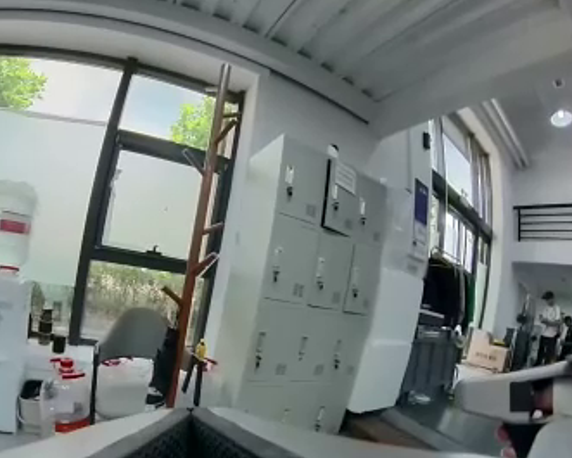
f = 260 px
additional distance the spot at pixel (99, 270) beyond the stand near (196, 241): 0.70 meters
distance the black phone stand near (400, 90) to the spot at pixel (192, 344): Can't see any black phone stand
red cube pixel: Not visible
